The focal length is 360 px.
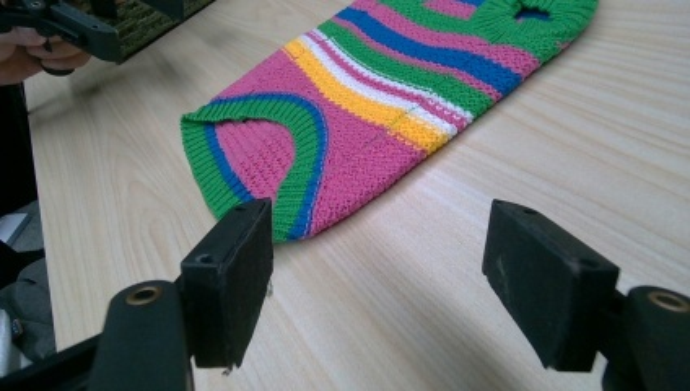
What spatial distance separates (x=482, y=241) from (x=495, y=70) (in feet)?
0.315

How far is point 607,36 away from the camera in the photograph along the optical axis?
18.8 cm

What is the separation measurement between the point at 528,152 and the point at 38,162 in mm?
383

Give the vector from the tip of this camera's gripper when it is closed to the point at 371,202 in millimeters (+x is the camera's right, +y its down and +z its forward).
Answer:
(5, -3, 62)

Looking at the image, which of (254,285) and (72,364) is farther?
(254,285)

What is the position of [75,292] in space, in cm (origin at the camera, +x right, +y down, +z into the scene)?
(-15.5, 5.6, 20.3)

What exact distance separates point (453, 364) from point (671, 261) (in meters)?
0.083

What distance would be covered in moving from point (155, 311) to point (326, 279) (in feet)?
0.345

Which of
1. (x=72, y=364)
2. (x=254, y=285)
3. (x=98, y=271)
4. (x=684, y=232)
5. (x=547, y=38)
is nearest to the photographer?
(x=72, y=364)

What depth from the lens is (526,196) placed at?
15.2 centimetres

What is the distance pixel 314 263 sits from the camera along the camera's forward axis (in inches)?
6.51

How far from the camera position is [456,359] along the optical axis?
0.125 meters

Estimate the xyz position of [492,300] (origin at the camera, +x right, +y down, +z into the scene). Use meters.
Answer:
(0.056, 0.040, 0.132)

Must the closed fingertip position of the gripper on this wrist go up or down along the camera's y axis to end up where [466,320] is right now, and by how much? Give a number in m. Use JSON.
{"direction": "down", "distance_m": 0.040}

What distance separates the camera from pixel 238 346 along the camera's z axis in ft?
0.229

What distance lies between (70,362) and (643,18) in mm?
271

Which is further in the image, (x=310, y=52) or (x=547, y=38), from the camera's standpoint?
(x=310, y=52)

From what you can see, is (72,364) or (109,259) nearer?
(72,364)

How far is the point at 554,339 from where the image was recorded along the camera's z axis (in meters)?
0.070

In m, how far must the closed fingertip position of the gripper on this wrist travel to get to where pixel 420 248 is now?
0.050

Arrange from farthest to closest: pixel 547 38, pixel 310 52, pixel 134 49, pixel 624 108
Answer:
pixel 134 49, pixel 310 52, pixel 547 38, pixel 624 108

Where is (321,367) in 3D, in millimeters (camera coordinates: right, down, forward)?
(-9, 67, 138)

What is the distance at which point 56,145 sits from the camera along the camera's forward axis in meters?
0.317

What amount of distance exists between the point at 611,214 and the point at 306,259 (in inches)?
5.02

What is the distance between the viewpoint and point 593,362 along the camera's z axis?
0.069m

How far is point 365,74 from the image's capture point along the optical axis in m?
0.224

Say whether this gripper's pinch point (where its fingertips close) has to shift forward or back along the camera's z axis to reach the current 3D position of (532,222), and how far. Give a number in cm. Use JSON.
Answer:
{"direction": "back", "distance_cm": 3.1}
